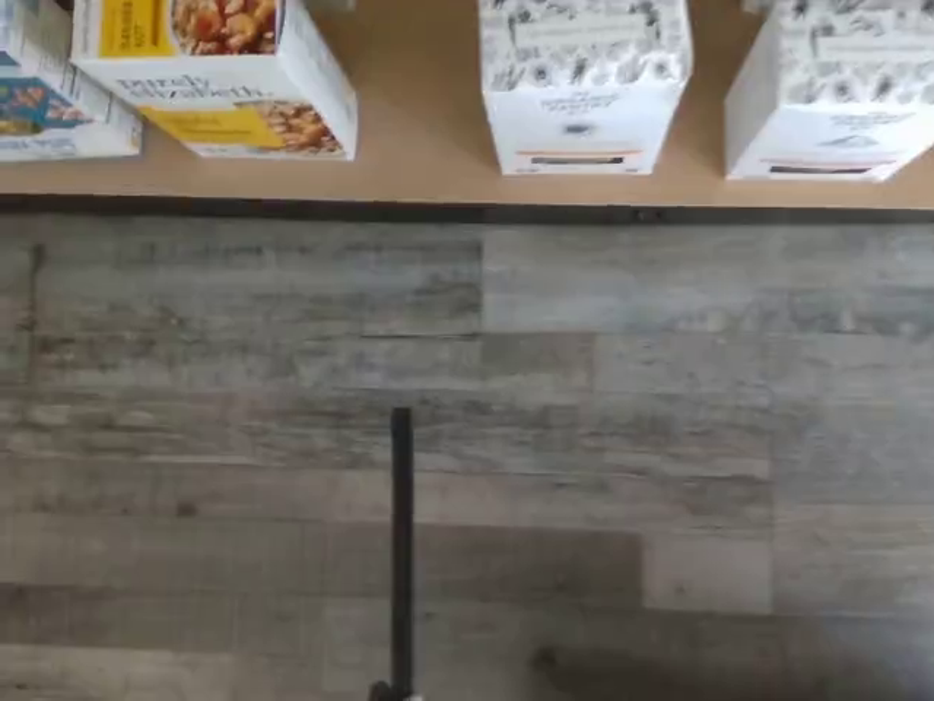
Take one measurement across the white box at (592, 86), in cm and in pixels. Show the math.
Actual span ~ 12.0 cm
Edge pixels: (483, 86), (683, 86)
Span in pixels = 683 - 483 = 200 px
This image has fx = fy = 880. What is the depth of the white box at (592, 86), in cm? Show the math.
Depth = focal length * actual span / span in pixels = 880 * 12.0 / 200 = 52.8 cm
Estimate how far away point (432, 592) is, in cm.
76.9
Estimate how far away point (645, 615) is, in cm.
74.8
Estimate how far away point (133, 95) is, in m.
0.588
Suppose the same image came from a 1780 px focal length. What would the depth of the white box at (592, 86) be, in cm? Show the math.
Depth = focal length * actual span / span in pixels = 1780 * 12.0 / 200 = 106.8 cm
